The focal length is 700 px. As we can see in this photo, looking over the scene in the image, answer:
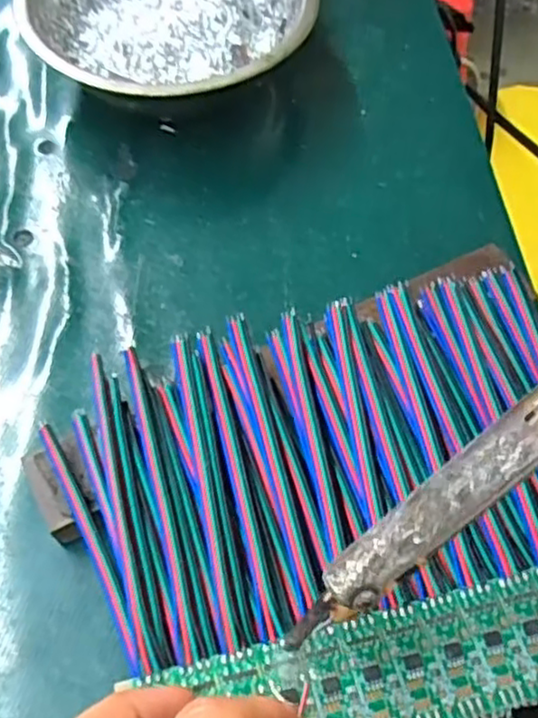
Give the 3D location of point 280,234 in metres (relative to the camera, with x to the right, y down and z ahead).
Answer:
(0.005, -0.051, 0.291)

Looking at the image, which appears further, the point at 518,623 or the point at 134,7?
the point at 134,7

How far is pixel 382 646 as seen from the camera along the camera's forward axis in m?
0.199

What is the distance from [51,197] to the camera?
299 mm

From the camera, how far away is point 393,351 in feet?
0.780

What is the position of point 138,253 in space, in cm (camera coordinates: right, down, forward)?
(-5.3, -4.3, 28.5)

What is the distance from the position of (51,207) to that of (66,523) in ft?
0.475

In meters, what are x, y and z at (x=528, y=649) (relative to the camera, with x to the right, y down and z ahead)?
(0.073, 0.082, 0.198)

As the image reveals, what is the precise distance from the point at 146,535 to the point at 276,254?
128mm

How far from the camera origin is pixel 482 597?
20.7 cm

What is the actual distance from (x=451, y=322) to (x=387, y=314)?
0.023 meters

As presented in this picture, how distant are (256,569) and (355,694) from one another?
4.4cm

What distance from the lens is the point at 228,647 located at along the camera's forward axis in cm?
19.8

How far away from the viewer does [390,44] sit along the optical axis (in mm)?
353

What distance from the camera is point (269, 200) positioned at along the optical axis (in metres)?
0.304

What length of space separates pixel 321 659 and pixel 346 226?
17.2 centimetres

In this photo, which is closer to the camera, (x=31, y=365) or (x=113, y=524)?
(x=113, y=524)

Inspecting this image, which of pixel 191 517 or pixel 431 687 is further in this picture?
pixel 191 517

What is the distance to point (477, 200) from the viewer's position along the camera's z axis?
0.996ft

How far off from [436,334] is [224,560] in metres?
0.105

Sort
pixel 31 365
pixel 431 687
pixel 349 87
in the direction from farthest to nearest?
pixel 349 87, pixel 31 365, pixel 431 687

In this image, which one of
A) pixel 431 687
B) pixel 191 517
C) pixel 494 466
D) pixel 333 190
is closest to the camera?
pixel 494 466

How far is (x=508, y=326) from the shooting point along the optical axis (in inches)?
9.70
